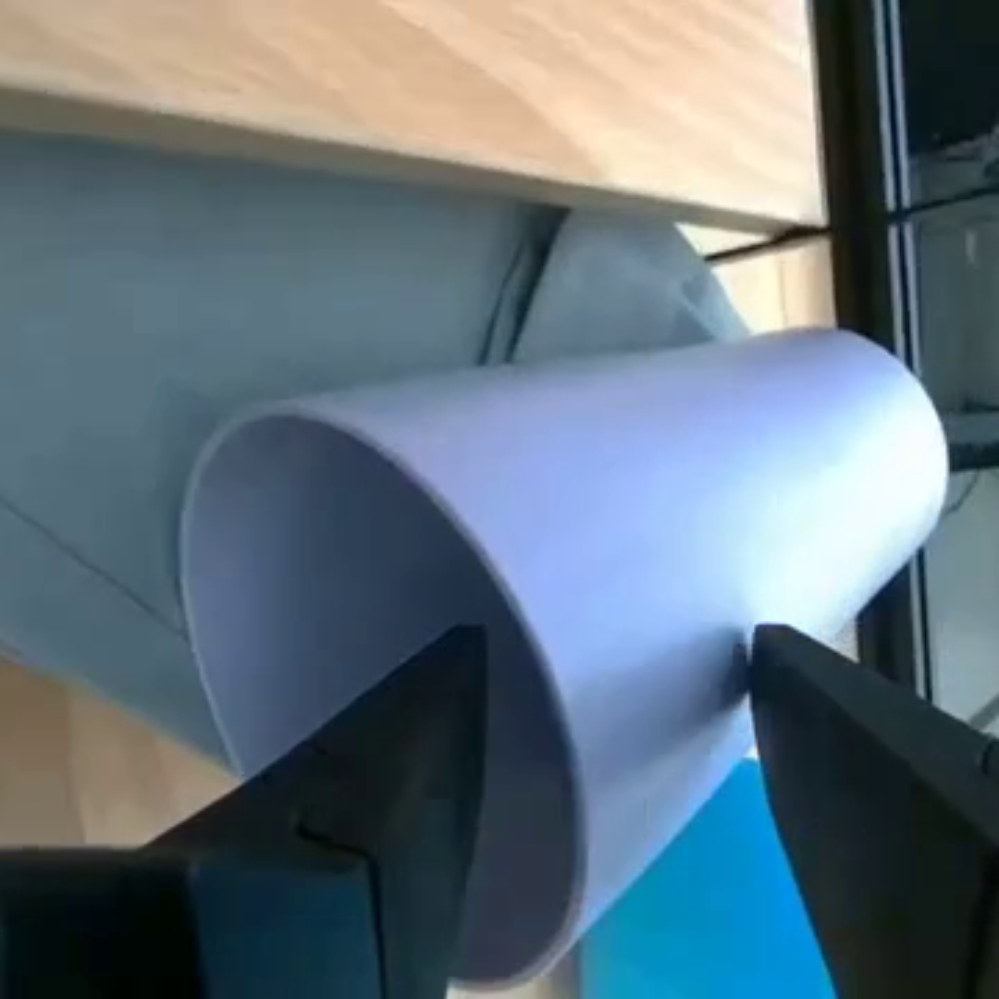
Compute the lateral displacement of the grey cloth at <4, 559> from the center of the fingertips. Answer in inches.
The off-center distance of the grey cloth at <4, 559> from the gripper centerline is 3.2 inches left.

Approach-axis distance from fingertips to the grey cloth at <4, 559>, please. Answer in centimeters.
The grey cloth at <4, 559> lies ahead of the gripper tips, along the gripper axis, by 1.0 centimeters.

